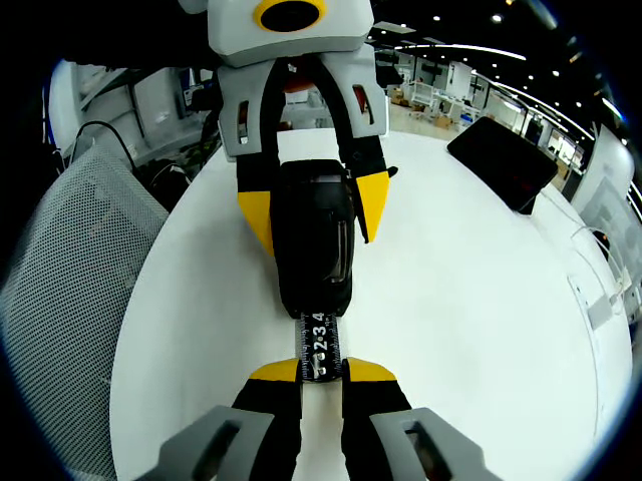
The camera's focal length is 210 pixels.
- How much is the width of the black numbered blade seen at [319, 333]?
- 23 mm
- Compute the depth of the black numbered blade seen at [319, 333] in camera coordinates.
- 126 mm
